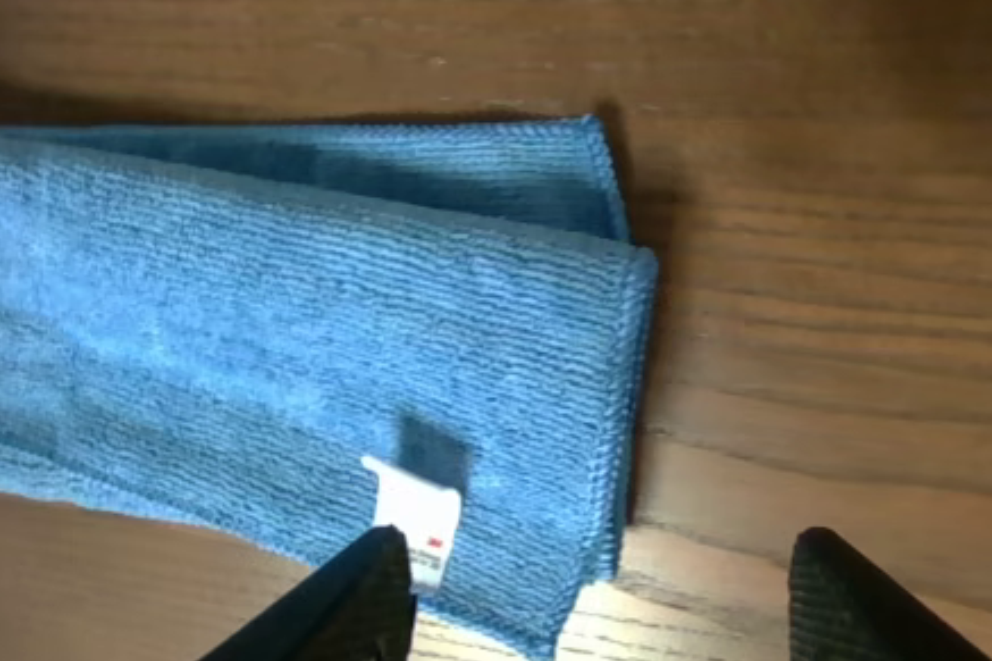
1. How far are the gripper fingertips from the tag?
92 mm
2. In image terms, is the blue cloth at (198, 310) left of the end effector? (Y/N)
Y
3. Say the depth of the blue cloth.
180 mm
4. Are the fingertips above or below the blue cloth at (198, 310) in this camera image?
below
